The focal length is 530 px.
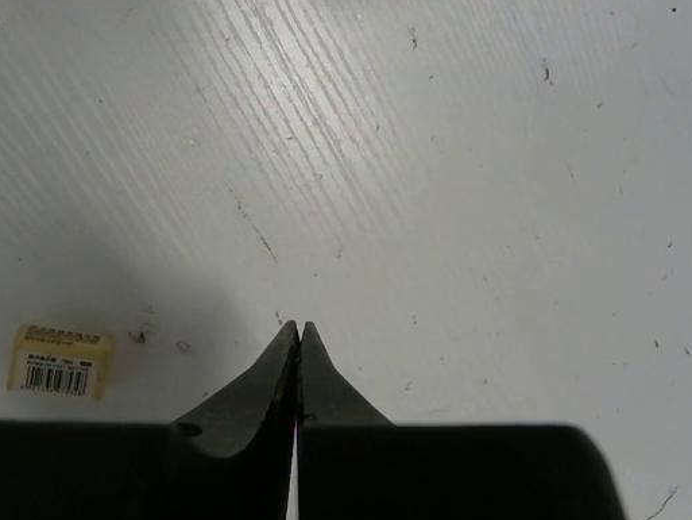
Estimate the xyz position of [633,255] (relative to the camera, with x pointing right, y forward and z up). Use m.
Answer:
(0.138, 0.260, 0.002)

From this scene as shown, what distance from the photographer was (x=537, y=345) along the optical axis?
25.4 centimetres

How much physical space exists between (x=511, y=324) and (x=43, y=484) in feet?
0.780

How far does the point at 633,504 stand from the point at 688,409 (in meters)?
0.061

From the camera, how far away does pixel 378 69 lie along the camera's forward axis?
206 millimetres

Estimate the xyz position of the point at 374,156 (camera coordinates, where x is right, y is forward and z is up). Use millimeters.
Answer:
(11, 212, 41)

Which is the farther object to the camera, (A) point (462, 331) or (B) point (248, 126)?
(A) point (462, 331)

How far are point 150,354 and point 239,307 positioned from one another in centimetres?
3.9

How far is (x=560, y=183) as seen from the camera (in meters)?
0.240

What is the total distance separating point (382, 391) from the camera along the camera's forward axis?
0.235 metres

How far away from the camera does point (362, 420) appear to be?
80 mm

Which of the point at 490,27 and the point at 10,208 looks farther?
the point at 490,27

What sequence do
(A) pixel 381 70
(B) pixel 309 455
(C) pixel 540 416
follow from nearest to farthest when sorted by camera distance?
1. (B) pixel 309 455
2. (A) pixel 381 70
3. (C) pixel 540 416

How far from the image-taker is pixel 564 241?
24.6cm

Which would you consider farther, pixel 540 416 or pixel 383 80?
pixel 540 416

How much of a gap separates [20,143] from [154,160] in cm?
4.4

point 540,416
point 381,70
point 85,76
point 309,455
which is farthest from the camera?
point 540,416

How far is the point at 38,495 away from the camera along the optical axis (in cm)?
3.0

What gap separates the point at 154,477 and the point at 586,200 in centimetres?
24.8

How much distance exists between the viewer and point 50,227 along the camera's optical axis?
18.3 cm

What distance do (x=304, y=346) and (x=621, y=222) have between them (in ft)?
0.638

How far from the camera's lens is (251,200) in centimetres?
20.2

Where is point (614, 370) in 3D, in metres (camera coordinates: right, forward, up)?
(0.136, 0.271, -0.056)
